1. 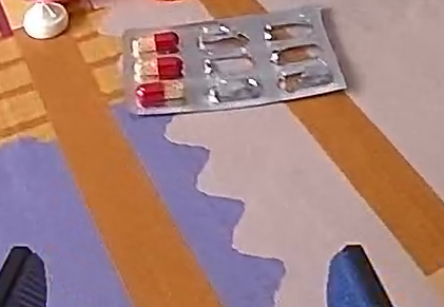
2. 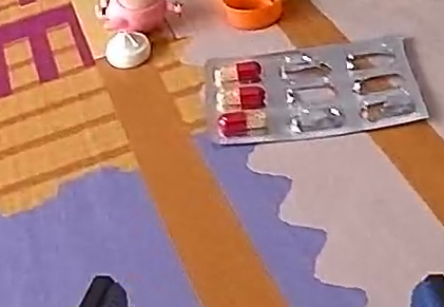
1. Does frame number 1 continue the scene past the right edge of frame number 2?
yes
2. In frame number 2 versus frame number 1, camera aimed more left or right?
left
